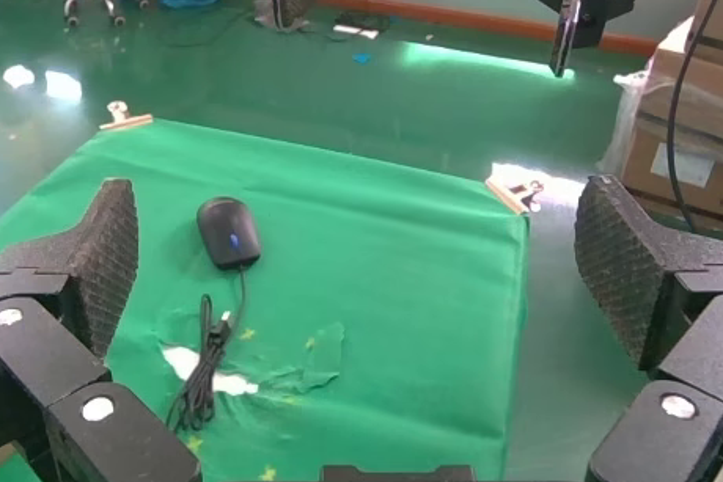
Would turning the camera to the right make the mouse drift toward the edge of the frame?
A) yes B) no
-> A
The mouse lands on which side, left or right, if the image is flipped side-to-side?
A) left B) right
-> B
